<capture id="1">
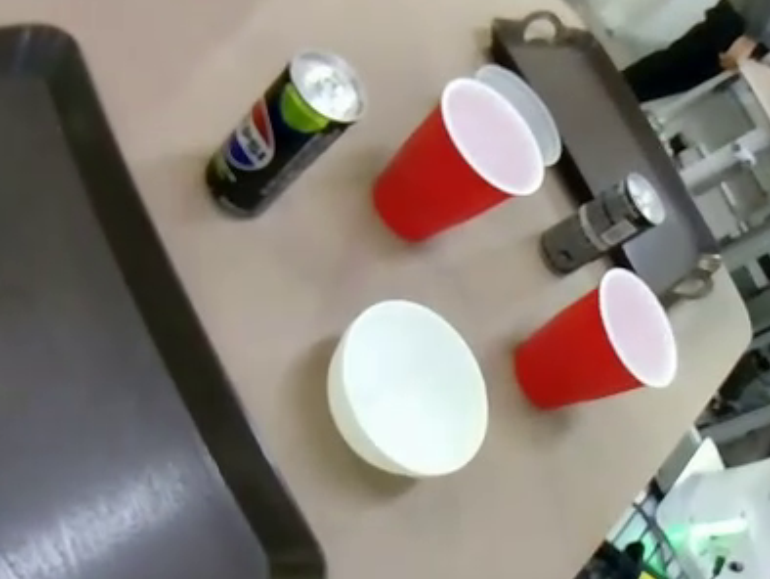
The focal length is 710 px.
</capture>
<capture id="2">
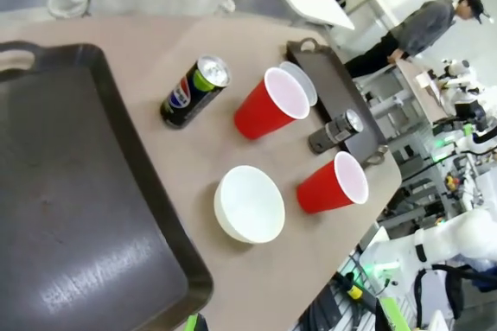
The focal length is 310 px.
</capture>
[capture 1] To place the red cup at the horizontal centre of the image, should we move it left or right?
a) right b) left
b
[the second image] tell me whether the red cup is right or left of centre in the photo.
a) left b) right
b
